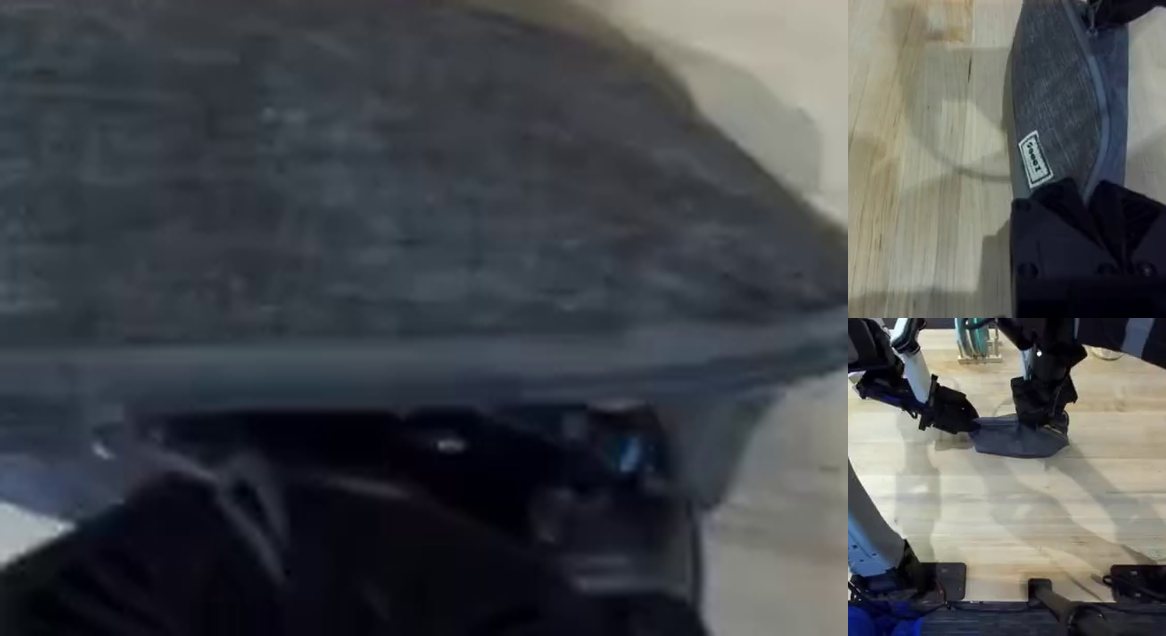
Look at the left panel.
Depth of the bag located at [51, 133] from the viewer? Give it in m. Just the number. 0.199
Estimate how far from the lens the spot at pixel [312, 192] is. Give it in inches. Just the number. 7.8
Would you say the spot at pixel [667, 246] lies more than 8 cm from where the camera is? yes
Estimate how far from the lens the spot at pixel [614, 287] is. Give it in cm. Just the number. 20.0
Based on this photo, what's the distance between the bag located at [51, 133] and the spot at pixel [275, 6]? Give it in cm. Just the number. 3.7
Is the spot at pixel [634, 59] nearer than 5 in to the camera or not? no
